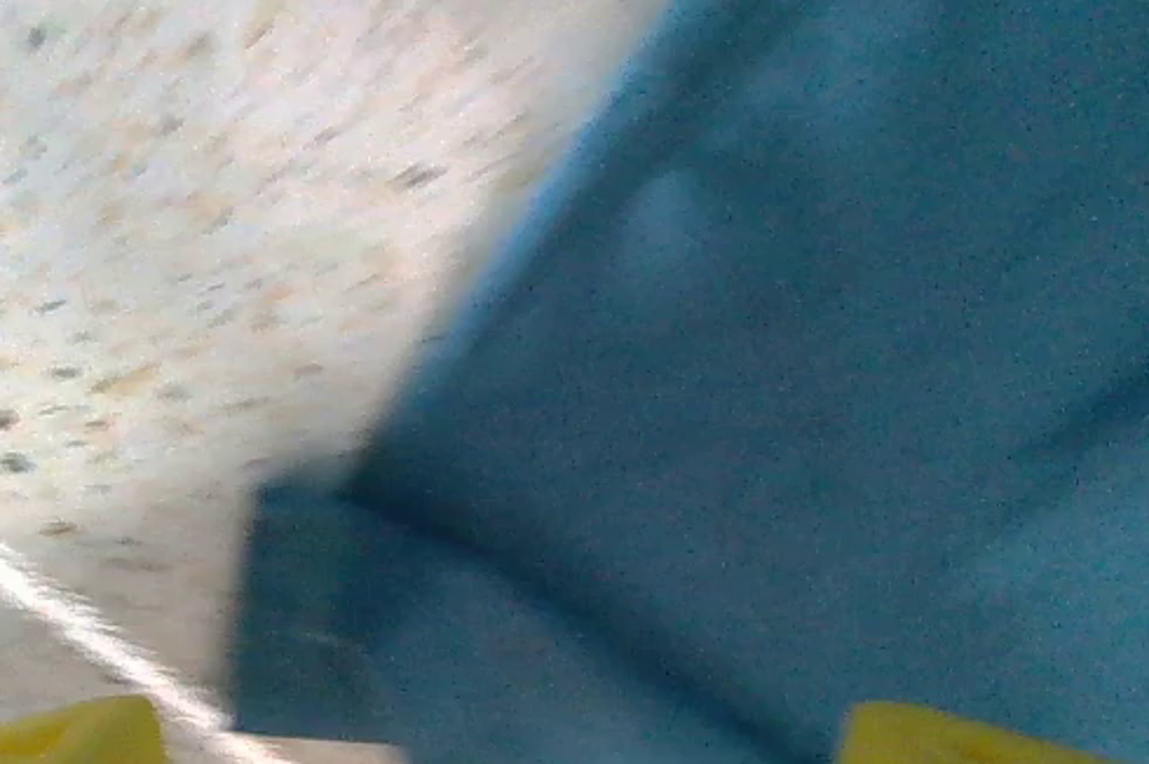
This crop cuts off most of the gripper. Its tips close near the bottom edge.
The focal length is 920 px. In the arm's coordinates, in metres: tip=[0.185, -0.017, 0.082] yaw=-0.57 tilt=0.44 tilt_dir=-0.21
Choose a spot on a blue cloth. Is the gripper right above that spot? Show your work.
Blue cloth: pixel (828, 406)
Where the gripper would land: (333, 488)
Error right in the image ≈ 0.106 m
Error up in the image ≈ 0.001 m
Image right, in the arm's axes = (cos(yaw), sin(yaw)) = (cos(-0.57), sin(-0.57)) = (0.842, -0.540)
Image up, in the arm's axes = (-sin(yaw), cos(yaw)) = (0.540, 0.842)
Move = error right · image right + error up · image up = 0.106 · (0.842, -0.540) + 0.001 · (0.540, 0.842) = (0.090, -0.056) m
Goal = tip + move = (0.185, -0.017) + (0.090, -0.056) = (0.275, -0.073) m
Distance to move = √(0.090² + (-0.056)²) = 0.106 m
Lined up (within 0.02 m)? 0.106 ≥ 0.02, so no
